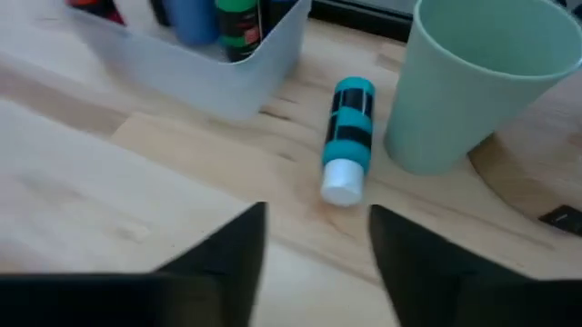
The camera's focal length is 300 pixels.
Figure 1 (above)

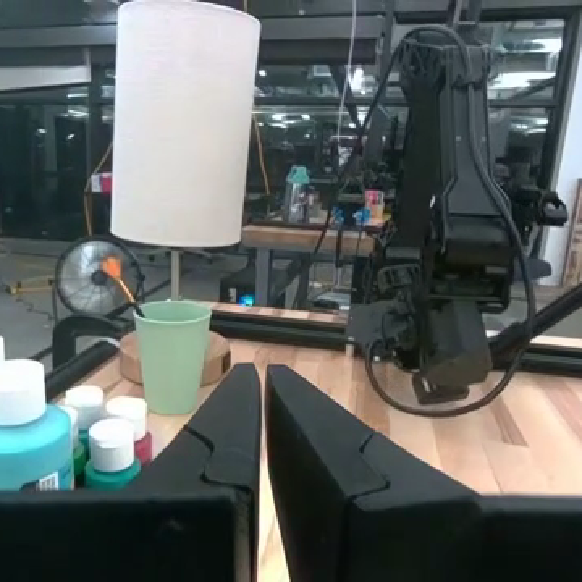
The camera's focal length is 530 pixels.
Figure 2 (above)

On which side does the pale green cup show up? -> left
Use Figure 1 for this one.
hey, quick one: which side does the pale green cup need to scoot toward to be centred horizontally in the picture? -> left
